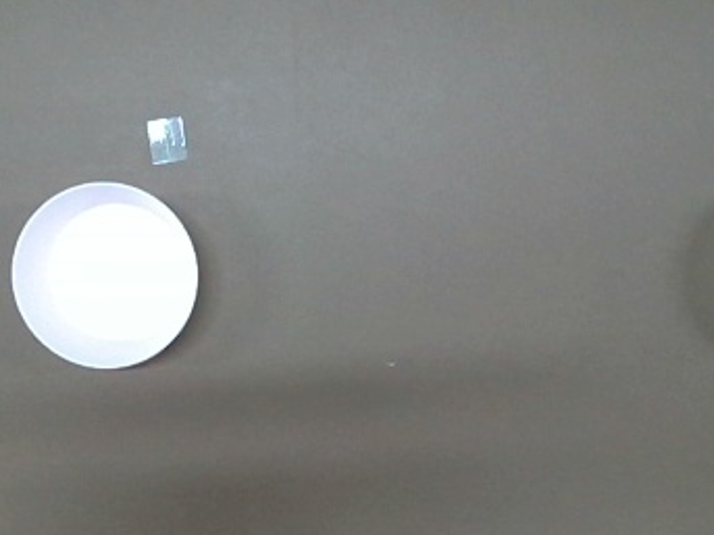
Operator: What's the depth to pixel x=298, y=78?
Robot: 0.549 metres.
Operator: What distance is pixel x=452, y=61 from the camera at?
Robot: 0.558 metres.
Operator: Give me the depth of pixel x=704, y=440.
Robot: 0.592 metres.
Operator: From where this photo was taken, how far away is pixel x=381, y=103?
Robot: 0.555 metres.
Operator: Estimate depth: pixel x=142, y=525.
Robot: 0.557 metres.
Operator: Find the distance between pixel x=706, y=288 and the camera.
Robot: 0.585 metres.
